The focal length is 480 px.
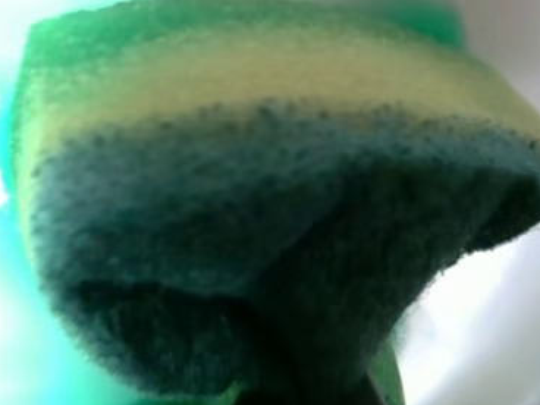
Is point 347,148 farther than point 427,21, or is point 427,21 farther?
point 427,21

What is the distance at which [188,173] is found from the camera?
70mm

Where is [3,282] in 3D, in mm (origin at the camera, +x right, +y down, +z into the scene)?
(-47, 14, 88)

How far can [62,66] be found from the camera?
72 millimetres

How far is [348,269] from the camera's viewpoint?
0.074m

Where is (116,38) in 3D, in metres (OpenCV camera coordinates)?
(-0.023, -0.025, 0.073)

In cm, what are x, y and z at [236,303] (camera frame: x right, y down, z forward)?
(-0.5, 1.7, 8.2)

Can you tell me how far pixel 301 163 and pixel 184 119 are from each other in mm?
18

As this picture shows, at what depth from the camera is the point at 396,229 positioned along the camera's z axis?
0.072 metres

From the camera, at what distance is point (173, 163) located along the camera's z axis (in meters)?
0.070

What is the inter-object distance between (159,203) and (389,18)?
57 mm

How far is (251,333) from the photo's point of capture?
0.265 feet

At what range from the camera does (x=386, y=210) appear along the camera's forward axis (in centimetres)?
7.1

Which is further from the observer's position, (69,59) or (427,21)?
(427,21)

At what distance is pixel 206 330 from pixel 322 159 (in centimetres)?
3.6

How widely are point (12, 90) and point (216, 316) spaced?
47 millimetres

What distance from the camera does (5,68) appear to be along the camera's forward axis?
7.4 cm

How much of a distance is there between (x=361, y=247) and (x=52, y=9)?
5.8 cm

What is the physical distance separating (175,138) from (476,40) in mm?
69

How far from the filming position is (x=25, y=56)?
0.246ft
